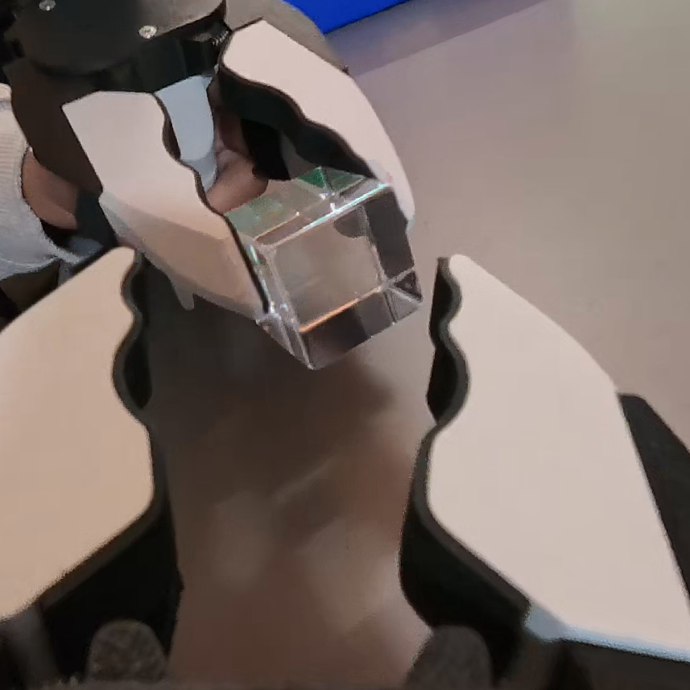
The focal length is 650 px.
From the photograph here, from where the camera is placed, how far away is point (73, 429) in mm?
82

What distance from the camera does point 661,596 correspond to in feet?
0.234

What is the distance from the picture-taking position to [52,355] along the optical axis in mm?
94

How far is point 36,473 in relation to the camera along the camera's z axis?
76mm

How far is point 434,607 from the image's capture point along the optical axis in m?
0.080

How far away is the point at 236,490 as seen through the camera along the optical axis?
0.221m

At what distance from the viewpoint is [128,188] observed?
170 millimetres
